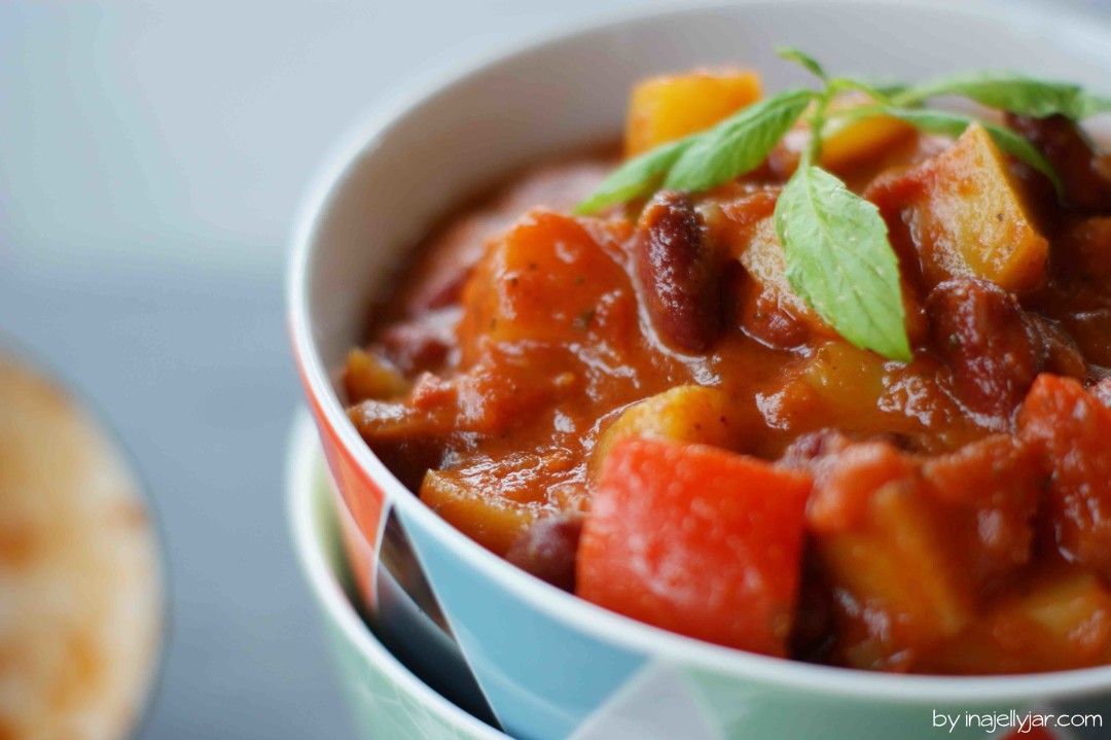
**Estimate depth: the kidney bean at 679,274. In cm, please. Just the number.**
18.7

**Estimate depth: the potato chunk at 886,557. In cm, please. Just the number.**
16.2

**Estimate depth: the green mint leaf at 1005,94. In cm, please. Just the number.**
20.2

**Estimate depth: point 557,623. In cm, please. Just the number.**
15.7

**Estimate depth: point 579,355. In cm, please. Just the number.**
19.6

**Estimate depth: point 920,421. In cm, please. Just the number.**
18.0

